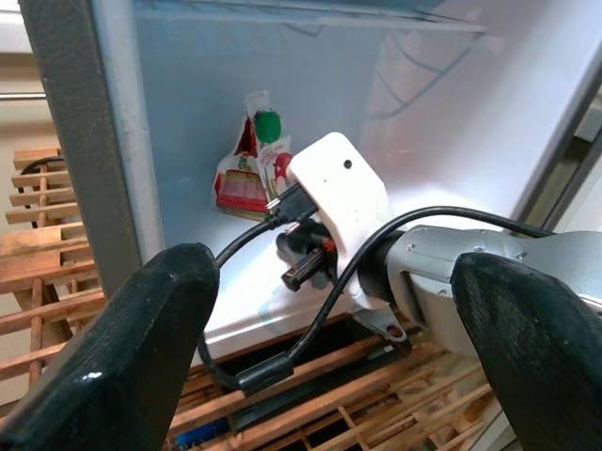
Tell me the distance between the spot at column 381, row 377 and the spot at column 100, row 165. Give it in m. 0.250 metres or so.
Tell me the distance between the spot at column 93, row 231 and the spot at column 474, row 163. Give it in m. 0.393 metres or so.
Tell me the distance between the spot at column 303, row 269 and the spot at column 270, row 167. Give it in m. 0.148 metres or so.
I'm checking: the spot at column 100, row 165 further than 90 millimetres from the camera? Yes
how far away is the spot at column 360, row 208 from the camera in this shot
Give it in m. It's roughly 0.234 metres from the lens.
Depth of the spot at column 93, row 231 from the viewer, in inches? Looks like 7.5 inches.
